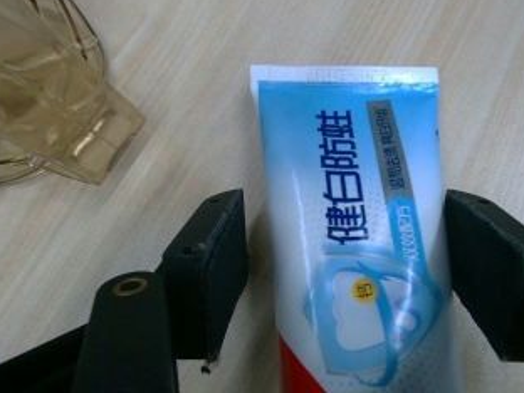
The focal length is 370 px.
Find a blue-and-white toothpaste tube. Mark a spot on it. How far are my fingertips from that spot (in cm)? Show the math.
Where the fingertips would meet: pixel (343, 215), depth ≈ 11.4 cm
Blue-and-white toothpaste tube: pixel (350, 135), depth ≈ 10.4 cm
Forward = object depth - fingertip depth = 10.4 - 11.4 = -1.0 cm
Right of the fingertips ≈ 0.1 cm
Down from the fingertips ≈ -2.4 cm
Straight-line distance = sqrt(forward^2 + right^2 + down^2) = sqrt((-1.0)^2 + 0.1^2 + (-2.4)^2) = 2.6 cm
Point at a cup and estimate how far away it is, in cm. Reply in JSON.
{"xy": [46, 120], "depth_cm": 10.2}
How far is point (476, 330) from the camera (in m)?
0.105
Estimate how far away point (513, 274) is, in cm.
6.8
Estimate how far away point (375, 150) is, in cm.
10.3
